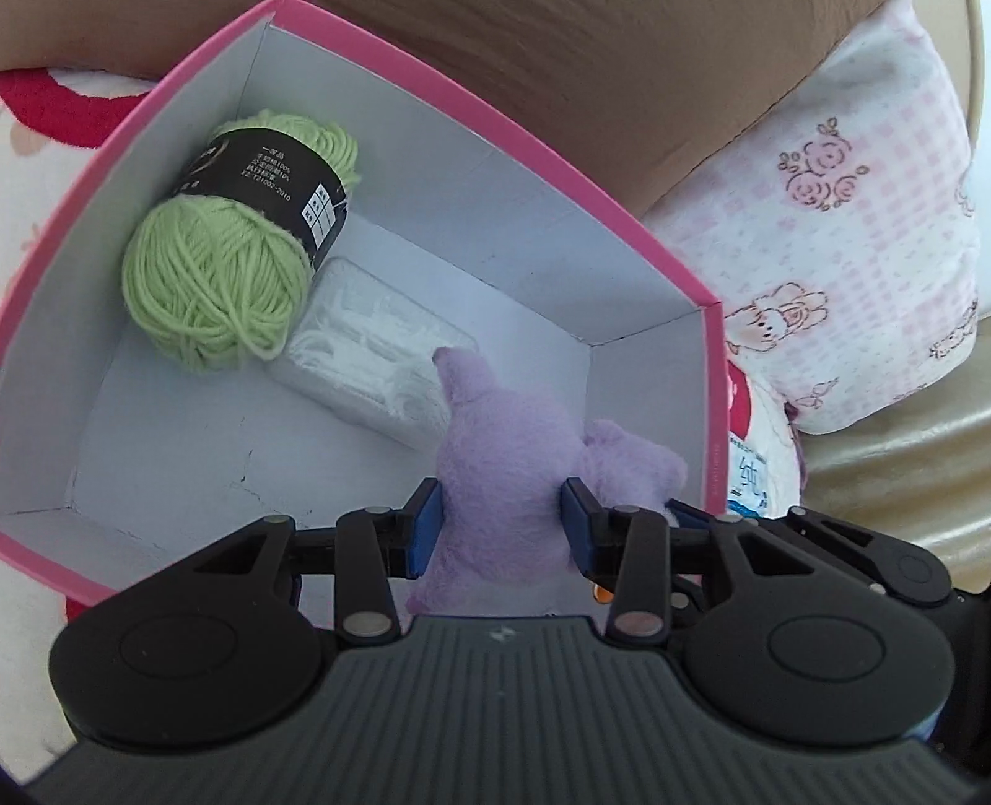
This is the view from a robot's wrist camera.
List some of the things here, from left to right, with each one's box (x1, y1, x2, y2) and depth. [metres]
1. pink and white box: [0, 0, 728, 604], 0.142 m
2. green yarn ball: [122, 110, 360, 372], 0.125 m
3. clear plastic case: [269, 258, 477, 450], 0.202 m

